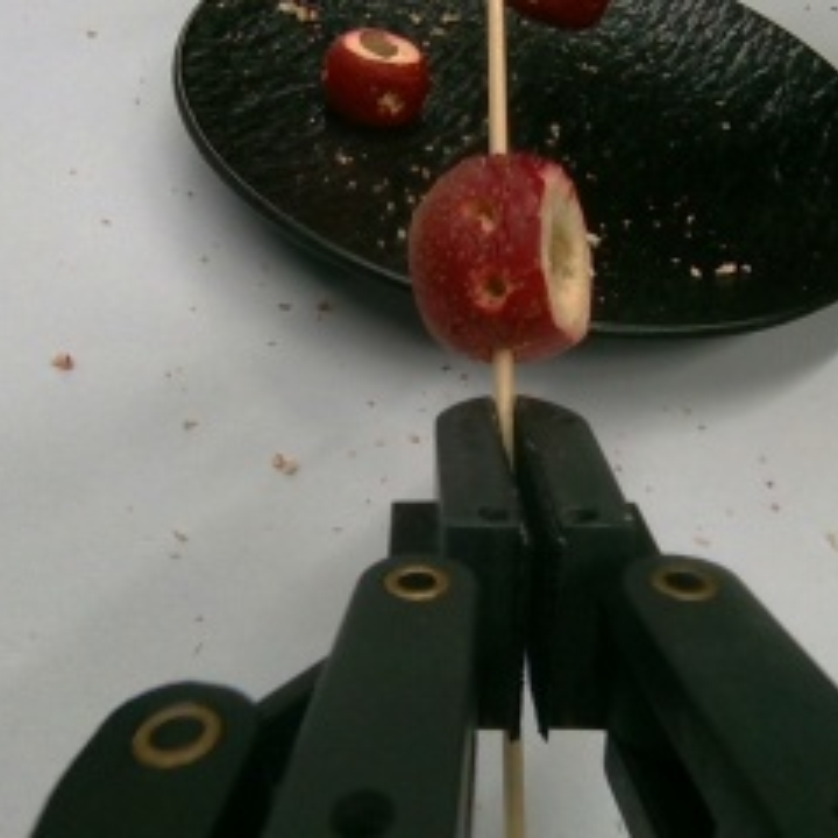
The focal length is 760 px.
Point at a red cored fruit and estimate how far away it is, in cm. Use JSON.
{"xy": [501, 242], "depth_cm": 8.7}
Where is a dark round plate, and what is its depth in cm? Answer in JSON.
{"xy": [721, 144], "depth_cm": 23.1}
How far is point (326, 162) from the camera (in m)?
0.194
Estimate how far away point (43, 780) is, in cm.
11.2
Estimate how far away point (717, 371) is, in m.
0.185
